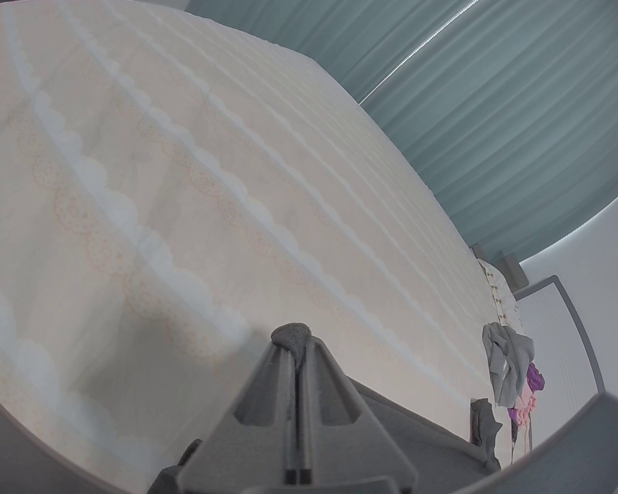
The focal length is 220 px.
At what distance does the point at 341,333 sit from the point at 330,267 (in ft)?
0.19

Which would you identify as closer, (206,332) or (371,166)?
(206,332)

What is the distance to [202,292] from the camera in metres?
0.11

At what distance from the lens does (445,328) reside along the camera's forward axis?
0.32 metres

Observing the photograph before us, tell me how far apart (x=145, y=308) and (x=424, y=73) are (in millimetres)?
1573

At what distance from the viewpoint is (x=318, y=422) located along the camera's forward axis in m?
0.05

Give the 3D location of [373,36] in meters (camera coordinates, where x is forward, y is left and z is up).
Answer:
(0.948, -0.403, 1.236)

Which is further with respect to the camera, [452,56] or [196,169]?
[452,56]

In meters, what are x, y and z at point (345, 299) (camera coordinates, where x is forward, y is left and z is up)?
(0.188, -0.031, -0.045)

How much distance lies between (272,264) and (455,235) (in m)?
1.01

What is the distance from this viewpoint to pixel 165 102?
0.14 meters

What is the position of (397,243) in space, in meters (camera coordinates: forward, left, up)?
(0.328, -0.136, 0.004)

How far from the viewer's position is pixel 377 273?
0.803ft

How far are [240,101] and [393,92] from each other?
52.02 inches

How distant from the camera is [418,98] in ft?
3.56

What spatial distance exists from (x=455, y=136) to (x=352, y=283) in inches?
57.82

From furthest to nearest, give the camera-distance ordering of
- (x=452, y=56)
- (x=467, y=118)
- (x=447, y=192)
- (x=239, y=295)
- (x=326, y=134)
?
(x=447, y=192)
(x=467, y=118)
(x=452, y=56)
(x=326, y=134)
(x=239, y=295)

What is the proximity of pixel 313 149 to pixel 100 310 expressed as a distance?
28.7cm

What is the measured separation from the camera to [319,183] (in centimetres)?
24.9

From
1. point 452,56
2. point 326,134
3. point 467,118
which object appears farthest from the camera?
point 467,118

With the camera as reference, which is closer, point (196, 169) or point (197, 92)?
point (196, 169)

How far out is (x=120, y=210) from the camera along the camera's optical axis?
0.09m

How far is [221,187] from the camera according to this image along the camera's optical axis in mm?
150
